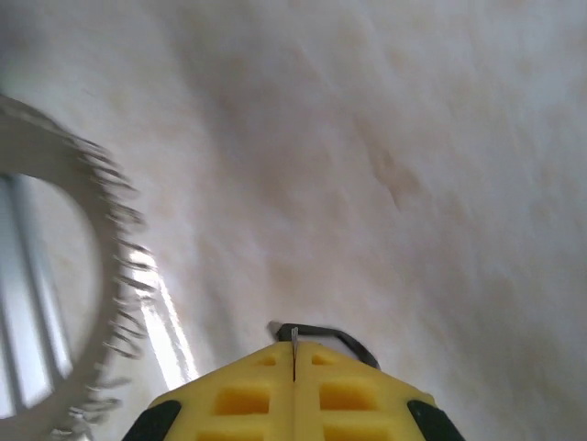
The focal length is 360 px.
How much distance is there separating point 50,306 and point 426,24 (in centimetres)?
39.1

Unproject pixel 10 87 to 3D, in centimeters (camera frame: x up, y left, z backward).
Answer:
(13.1, 27.3, -34.4)

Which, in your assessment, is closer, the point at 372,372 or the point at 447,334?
the point at 372,372

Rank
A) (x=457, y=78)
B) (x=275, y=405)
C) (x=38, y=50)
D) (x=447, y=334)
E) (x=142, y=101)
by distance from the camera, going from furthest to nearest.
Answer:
(x=38, y=50) > (x=142, y=101) > (x=457, y=78) > (x=447, y=334) > (x=275, y=405)

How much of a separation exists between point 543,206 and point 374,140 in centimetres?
13.3

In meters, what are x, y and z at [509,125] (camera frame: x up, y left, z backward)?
(0.078, -0.170, -0.282)

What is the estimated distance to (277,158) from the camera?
0.29m

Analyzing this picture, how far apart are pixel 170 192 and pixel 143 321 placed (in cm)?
10.2

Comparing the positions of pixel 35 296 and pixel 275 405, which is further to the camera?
pixel 35 296

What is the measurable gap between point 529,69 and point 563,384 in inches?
9.47

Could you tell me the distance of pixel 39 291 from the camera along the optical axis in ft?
0.92

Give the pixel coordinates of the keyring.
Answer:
(87, 276)

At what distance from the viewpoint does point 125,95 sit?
0.33m

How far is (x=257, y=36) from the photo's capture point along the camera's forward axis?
1.093 ft

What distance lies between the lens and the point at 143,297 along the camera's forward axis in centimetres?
27.0

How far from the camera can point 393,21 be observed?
0.32 meters

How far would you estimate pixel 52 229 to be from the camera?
29.4cm

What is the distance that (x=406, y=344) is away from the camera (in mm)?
242
